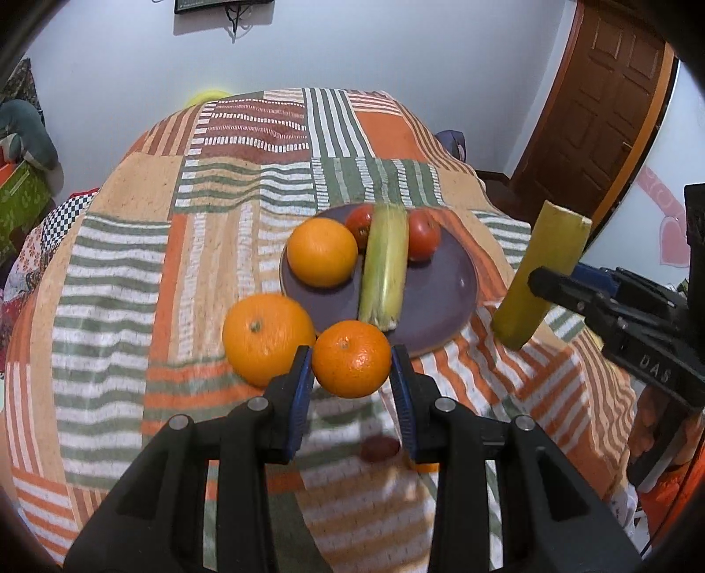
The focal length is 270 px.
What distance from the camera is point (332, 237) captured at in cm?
22.8

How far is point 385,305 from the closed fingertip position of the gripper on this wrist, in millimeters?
81

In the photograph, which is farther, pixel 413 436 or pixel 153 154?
pixel 153 154

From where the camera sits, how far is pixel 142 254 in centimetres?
22.5

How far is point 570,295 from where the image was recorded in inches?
4.44

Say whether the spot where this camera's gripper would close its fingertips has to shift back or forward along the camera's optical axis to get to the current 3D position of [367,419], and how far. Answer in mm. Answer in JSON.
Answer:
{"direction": "forward", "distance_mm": 46}

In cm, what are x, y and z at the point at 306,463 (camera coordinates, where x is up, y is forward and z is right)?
(-11.6, 14.6, -3.1)

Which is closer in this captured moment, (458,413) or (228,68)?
(458,413)

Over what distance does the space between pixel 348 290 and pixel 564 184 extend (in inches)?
79.49

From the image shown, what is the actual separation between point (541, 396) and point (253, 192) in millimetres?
390

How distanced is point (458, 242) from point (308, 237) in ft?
0.55

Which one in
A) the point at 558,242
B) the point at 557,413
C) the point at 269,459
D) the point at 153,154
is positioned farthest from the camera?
the point at 153,154

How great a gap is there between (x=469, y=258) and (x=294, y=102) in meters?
0.45

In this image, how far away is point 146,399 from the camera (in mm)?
151

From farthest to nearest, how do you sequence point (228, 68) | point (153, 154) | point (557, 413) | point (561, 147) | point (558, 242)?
point (561, 147), point (228, 68), point (153, 154), point (557, 413), point (558, 242)

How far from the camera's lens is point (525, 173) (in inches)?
66.58

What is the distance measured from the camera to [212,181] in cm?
30.5

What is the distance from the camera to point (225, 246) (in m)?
0.26

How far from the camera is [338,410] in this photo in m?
0.18

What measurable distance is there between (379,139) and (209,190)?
0.31 meters

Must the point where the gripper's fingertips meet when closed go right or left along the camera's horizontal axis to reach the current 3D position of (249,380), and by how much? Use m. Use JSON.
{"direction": "left", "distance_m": 0.072}

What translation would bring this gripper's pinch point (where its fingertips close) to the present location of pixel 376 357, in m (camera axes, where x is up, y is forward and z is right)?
(0.007, -0.030, 0.009)

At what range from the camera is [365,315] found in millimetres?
209

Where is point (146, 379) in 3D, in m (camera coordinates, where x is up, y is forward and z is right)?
(-0.078, 0.164, -0.169)

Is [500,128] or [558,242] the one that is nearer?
[558,242]

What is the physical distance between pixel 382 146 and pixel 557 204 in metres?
1.82

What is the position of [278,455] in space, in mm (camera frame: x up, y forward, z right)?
(-48, 64, -21)
